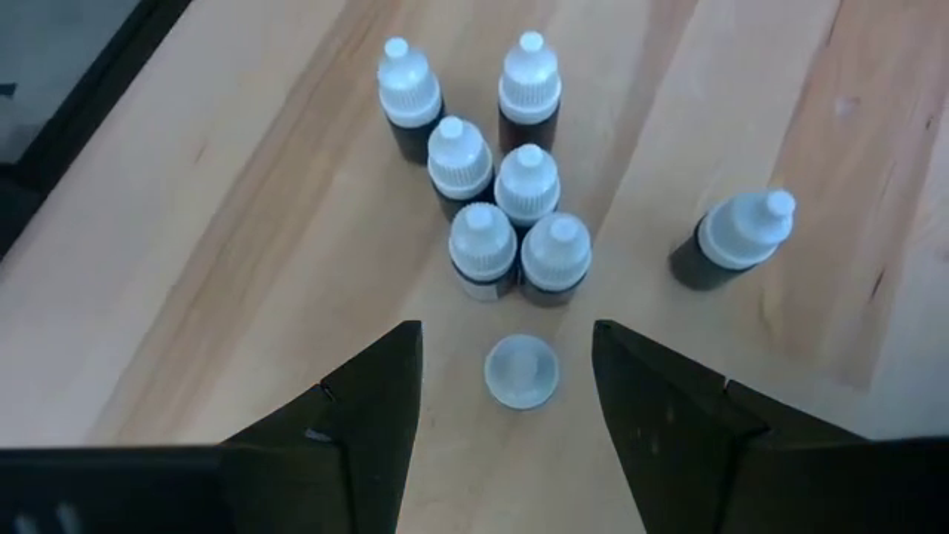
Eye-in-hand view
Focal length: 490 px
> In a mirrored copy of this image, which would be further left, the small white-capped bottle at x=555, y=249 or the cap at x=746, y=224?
The cap.
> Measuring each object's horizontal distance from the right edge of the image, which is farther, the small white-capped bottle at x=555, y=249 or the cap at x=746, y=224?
The small white-capped bottle.
